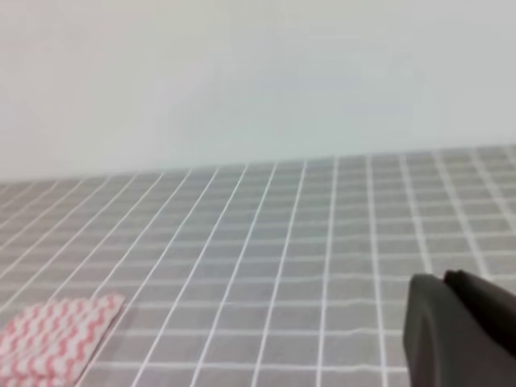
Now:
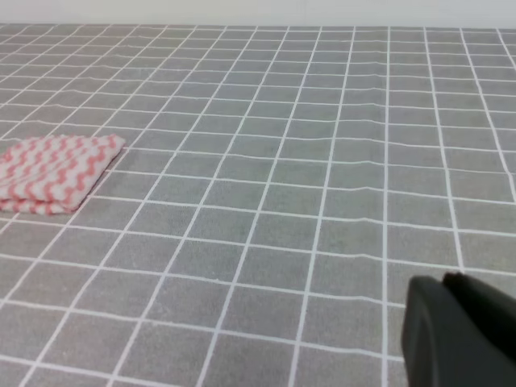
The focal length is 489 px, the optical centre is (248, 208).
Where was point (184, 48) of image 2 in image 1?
[179, 195]
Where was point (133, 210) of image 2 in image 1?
[132, 377]
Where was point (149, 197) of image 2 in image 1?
[149, 360]
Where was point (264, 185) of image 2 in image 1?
[261, 336]
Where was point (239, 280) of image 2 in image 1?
out of view
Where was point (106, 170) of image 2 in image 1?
[106, 333]
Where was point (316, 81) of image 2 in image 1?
[304, 217]
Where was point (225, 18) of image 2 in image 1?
[215, 162]
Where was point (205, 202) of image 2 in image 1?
[204, 360]
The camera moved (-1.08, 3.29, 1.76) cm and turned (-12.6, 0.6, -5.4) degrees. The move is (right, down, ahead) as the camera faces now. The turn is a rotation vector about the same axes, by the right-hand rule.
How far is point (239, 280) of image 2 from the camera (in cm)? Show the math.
In image 1: out of view, so can't triangulate
Estimated depth: about 31.2 cm
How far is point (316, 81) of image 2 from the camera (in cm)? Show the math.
In image 1: (304, 217)
Lens distortion: small
With the camera's turn undone = (304, 217) rotated by (12.6, -0.6, 5.4) degrees = (304, 113)
Disparity in y = 113 - 81 = 32 px
Pixels from centre = 113 - 208 = -95 px
Depth = (focal length * move down - pixels from centre * move ahead) / disparity = (489 * 3.29 - (-95) * 1.76) / 32 = (1608.81 - (-167.2)) / 32 = 1776.01 / 32 = 55.5 cm
